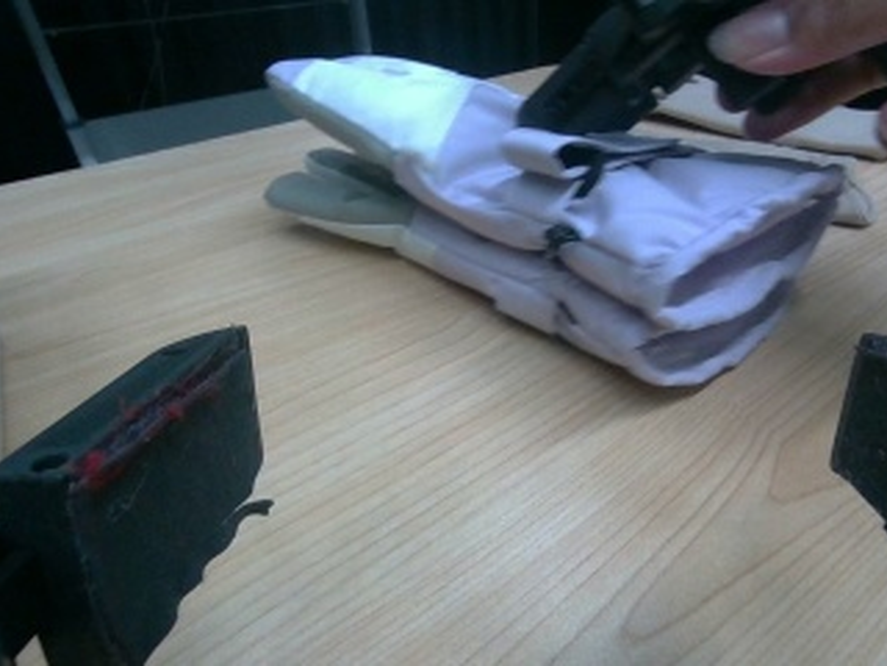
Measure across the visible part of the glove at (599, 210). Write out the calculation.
Real span ≈ 18.6 cm
Edge pixels: (354, 149), (806, 262)
Apparent span = √((806 - 354)² + (262 - 149)²) = 466 px
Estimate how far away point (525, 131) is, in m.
0.211
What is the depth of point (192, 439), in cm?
7.3
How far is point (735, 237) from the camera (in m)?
0.183
